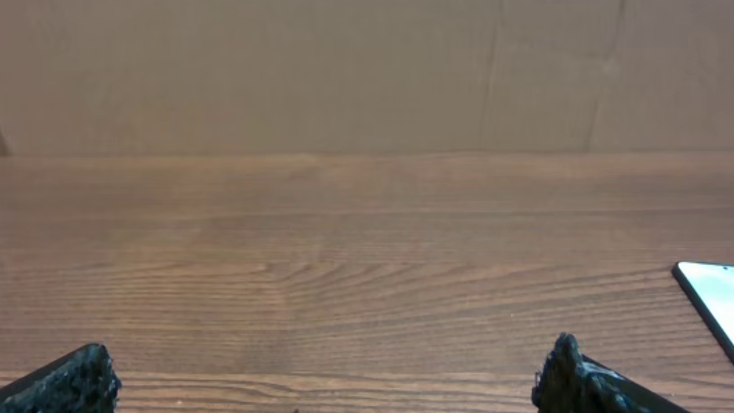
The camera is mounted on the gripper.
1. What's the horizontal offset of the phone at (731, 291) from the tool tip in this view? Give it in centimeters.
31 to the right
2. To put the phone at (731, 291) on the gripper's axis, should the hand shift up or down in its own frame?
down
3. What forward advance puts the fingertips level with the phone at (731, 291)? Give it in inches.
8
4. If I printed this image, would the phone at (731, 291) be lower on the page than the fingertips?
no
